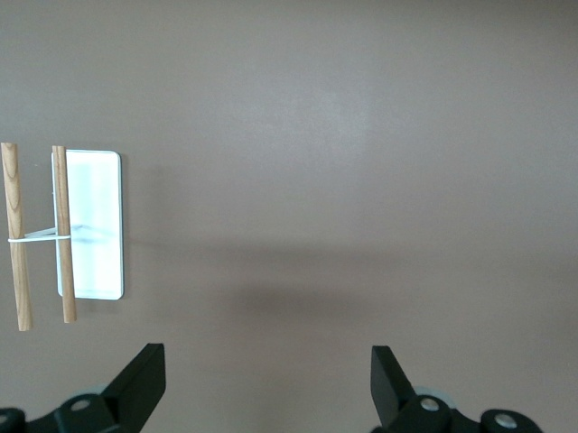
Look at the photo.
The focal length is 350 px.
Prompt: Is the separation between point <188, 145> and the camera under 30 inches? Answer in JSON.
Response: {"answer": true}

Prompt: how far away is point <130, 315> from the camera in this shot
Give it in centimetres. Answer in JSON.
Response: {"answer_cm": 58.2}

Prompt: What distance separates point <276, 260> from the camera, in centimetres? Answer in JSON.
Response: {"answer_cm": 55.8}

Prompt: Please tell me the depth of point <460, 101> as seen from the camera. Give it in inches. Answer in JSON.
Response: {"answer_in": 20.2}

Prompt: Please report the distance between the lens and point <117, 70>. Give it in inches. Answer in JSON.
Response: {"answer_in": 20.8}

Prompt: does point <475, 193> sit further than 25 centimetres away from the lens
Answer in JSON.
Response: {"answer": true}

